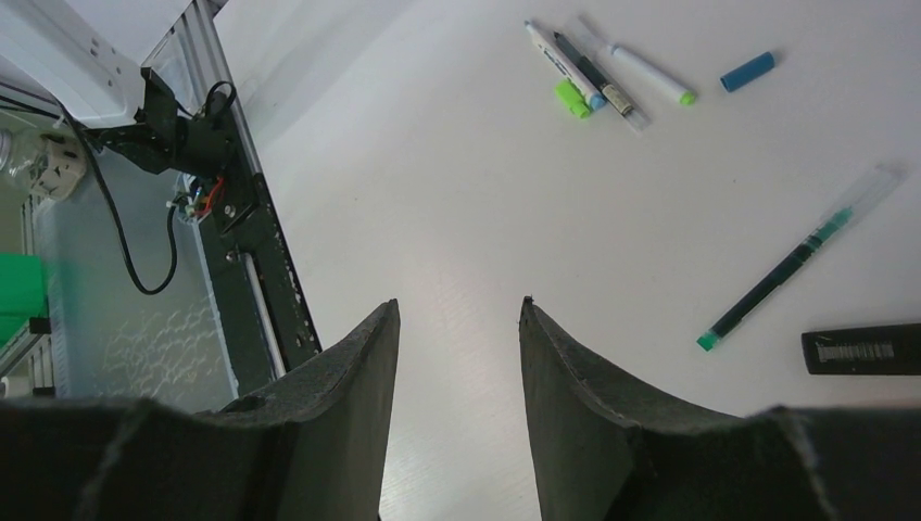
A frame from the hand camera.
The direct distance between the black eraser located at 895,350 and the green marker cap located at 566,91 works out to 10 inches.
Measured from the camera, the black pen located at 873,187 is 11 inches away.
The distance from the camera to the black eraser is 10 inches.
